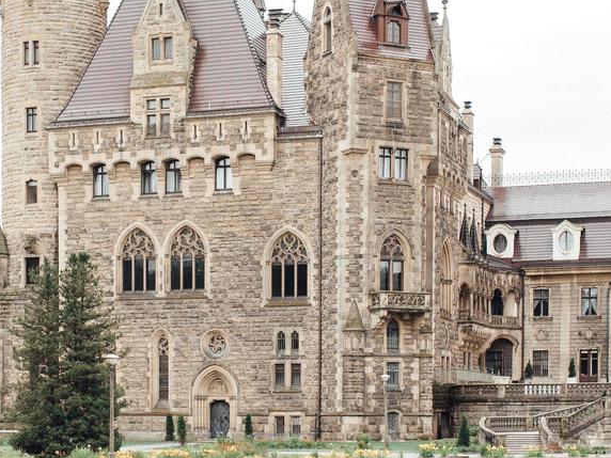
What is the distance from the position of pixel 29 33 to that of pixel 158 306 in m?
12.7

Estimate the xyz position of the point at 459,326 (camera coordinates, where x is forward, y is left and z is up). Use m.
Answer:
(59.28, -6.60, -4.15)

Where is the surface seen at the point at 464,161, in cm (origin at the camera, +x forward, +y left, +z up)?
(6261, -718, 307)

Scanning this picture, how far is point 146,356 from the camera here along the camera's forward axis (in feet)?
174

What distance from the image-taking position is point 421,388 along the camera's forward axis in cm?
5048

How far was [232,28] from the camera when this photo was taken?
53938mm

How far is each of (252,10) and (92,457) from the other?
1192 inches

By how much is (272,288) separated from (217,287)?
7.06ft

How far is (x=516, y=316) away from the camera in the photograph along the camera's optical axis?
66068mm

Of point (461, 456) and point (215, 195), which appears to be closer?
point (461, 456)

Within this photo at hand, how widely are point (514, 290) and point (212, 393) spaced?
1926 cm

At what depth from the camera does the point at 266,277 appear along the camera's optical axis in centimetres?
5220

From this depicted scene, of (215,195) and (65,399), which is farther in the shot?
(215,195)

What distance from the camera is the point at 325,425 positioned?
165ft

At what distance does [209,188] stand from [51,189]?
6877 mm

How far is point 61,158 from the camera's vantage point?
54.0 m

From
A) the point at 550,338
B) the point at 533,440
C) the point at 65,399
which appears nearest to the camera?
the point at 65,399

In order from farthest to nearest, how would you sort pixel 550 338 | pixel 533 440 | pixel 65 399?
pixel 550 338
pixel 533 440
pixel 65 399

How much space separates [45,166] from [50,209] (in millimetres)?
1831

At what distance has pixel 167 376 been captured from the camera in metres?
52.9

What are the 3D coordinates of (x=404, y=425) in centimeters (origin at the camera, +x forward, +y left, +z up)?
(5021, -357, -713)

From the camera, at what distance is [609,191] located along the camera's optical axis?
69723 millimetres

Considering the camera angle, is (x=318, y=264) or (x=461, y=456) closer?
(x=461, y=456)
